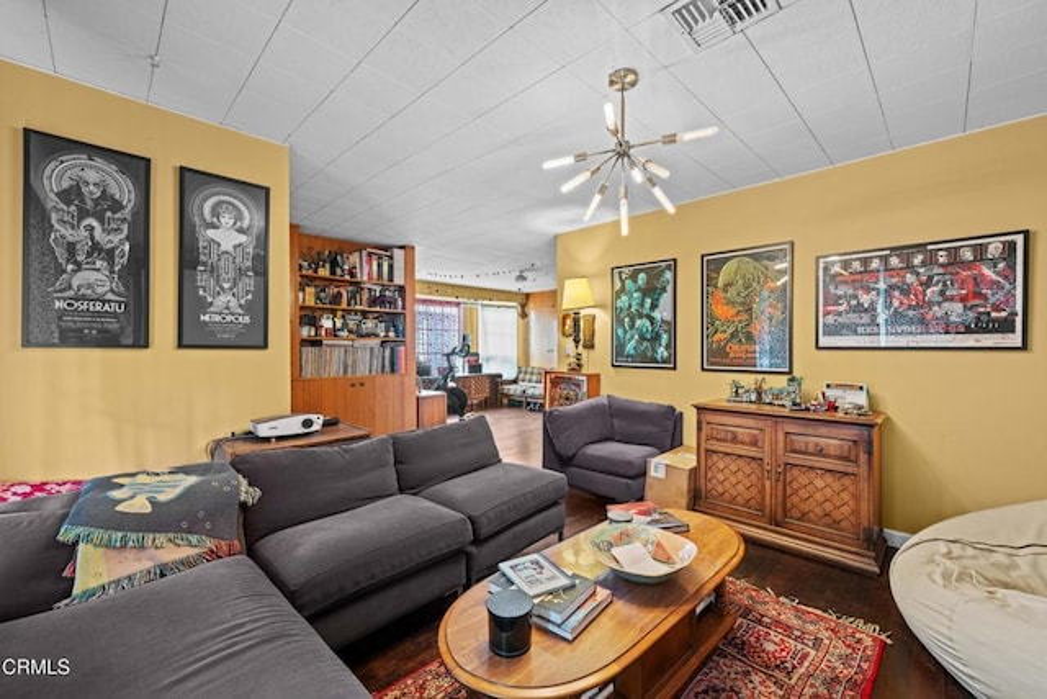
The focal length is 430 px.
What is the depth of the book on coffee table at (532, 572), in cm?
157.6
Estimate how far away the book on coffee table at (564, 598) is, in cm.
142.2
